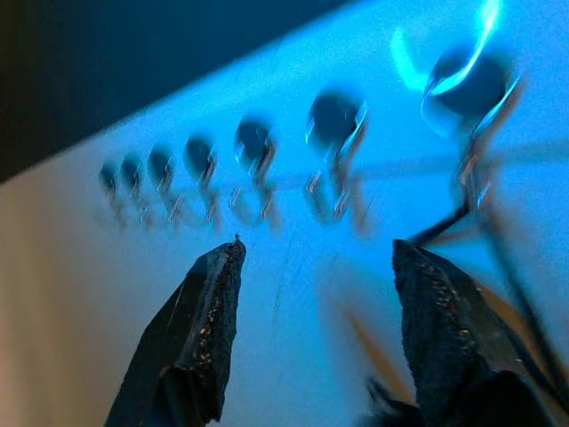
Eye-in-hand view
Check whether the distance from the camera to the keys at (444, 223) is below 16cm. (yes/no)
Yes.
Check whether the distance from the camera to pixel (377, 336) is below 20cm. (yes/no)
Yes.
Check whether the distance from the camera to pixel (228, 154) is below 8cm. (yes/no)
No.
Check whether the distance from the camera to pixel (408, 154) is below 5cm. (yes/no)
No.
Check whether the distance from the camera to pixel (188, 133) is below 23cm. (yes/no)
Yes.
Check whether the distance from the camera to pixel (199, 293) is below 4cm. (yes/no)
No.
